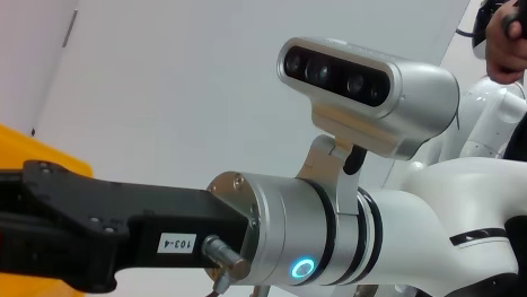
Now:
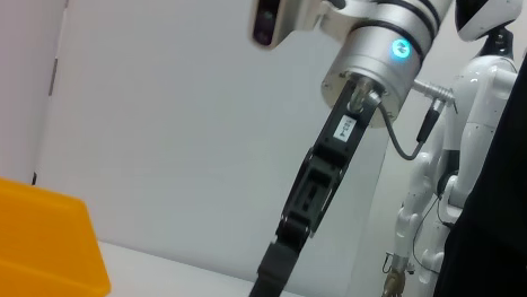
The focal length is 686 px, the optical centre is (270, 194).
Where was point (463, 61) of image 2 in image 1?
[473, 79]
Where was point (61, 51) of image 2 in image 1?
[83, 4]
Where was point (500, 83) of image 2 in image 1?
[507, 106]
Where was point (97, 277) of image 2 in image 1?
hidden
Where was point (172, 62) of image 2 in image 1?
[194, 35]
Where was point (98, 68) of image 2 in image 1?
[118, 28]
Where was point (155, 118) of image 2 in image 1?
[168, 88]
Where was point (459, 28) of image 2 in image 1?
[475, 45]
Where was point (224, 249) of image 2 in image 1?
hidden
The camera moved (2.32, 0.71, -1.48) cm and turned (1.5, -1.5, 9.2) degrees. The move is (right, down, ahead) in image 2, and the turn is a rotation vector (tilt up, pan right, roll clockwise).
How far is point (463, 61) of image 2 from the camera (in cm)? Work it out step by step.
In image 1: (473, 79)
Lens distortion: small
Without the rotation = (473, 79) rotated by (-1.5, 1.5, -9.2) degrees = (472, 64)
Parallax in x = 472 - 463 = 9 px, too small to triangulate
Estimated depth: about 234.2 cm
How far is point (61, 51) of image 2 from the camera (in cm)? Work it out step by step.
In image 1: (83, 4)
Lens distortion: small
Without the rotation = (83, 4) rotated by (-1.5, 1.5, -9.2) degrees = (77, 55)
Parallax in x = 77 - 61 = 16 px
Pixels from centre = 77 - 270 = -193 px
Depth = (focal length * move right - pixels from centre * move ahead) / parallax = (686 * 2.32 - (-193) * (-1.48)) / 16 = (1591.52 - 285.64) / 16 = 1305.88 / 16 = 81.6 cm
